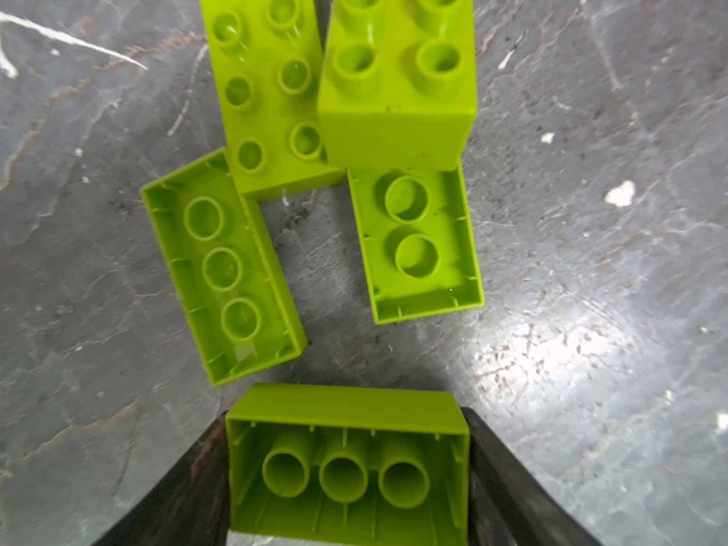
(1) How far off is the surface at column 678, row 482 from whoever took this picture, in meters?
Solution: roughly 0.104 meters
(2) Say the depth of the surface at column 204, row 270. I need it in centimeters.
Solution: roughly 9.4 centimeters
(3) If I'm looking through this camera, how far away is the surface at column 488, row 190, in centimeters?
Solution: roughly 9.9 centimeters
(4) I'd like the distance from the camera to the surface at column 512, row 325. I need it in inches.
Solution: roughly 4.0 inches
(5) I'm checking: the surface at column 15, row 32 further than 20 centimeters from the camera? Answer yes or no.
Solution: no
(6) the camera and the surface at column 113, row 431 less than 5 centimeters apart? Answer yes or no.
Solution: no
